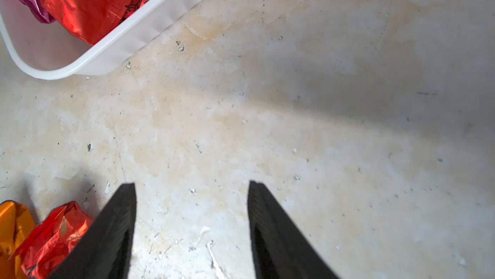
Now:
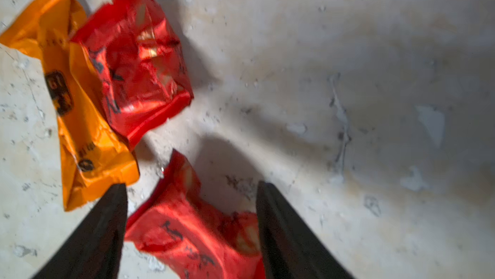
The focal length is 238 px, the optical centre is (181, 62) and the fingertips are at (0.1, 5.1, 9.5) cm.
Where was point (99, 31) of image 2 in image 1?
[34, 249]
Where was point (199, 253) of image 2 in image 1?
out of view
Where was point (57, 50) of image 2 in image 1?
[4, 261]
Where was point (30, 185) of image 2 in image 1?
out of view
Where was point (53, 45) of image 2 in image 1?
[0, 257]
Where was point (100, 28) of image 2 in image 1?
[34, 247]
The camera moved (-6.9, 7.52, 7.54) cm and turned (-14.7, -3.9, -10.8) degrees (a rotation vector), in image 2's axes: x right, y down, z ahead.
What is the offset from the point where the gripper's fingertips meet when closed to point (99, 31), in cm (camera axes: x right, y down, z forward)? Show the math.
Match in image 1: (34, 249)
Lens distortion: small, but non-square pixels can throw off triangulation
Estimated depth ≈ 13.3 cm
Right of the camera ≈ -4.5 cm
Down from the camera ≈ -1.6 cm
Offset = (right, down, depth) − fingertips = (-4.5, -1.6, 13.3) − (0.1, 5.1, 9.5) = (-4.6, -6.7, 3.8) cm
Between the fingers? no
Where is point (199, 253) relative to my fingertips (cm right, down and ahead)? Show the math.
Match in image 1: out of view, so can't triangulate
Estimated depth ≈ 12.0 cm
Right of the camera ≈ 0.9 cm
Down from the camera ≈ 9.0 cm
Offset = (right, down, depth) − fingertips = (0.9, 9.0, 12.0) − (0.1, 5.1, 9.5) = (0.8, 3.9, 2.5) cm
Between the fingers? no
